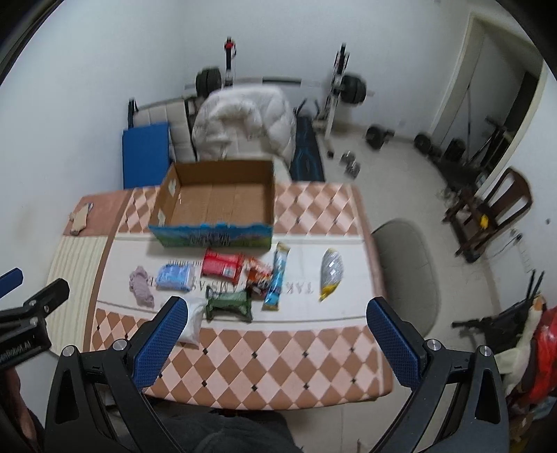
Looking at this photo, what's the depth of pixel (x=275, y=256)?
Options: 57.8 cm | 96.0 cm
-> 57.8 cm
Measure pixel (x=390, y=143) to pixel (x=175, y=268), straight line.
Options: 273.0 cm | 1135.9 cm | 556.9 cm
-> 273.0 cm
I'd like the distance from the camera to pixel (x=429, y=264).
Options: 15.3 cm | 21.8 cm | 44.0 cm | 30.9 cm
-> 44.0 cm
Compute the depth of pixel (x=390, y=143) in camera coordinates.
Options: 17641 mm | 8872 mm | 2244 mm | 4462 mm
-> 2244 mm
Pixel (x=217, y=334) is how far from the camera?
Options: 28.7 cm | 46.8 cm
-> 46.8 cm
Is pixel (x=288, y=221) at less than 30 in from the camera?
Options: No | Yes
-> Yes
